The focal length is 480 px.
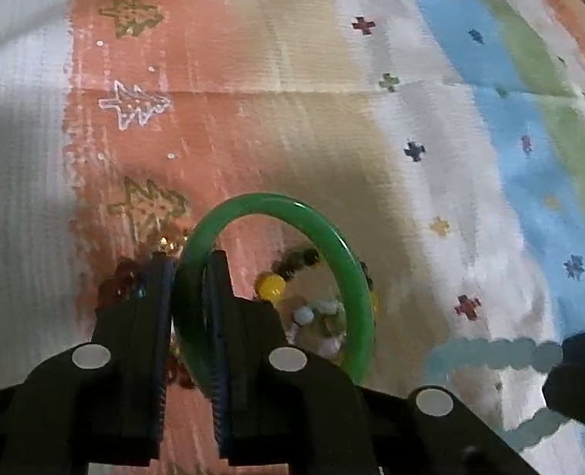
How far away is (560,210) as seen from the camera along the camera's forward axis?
0.378 metres

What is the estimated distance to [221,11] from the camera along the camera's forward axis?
31.5cm

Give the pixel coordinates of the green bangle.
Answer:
[356,284]

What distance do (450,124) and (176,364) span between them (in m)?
0.266

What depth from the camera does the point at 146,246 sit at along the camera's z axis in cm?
23.7

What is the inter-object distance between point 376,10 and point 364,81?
8.5cm

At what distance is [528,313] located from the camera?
31.2 centimetres

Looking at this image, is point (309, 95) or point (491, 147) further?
point (491, 147)

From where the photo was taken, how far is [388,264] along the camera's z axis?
291 millimetres

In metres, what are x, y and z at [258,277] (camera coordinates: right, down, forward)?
(-0.018, 0.021, 0.255)

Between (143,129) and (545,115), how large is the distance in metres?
0.390

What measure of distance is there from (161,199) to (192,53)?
0.112 metres

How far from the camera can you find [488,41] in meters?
0.433

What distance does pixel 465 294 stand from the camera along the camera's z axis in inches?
11.97

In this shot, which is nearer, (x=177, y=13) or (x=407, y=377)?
(x=407, y=377)

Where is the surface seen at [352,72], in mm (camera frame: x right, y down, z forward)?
(48, -121, 342)

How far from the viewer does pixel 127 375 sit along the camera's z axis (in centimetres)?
7.9

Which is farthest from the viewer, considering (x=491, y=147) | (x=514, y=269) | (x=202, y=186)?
(x=491, y=147)
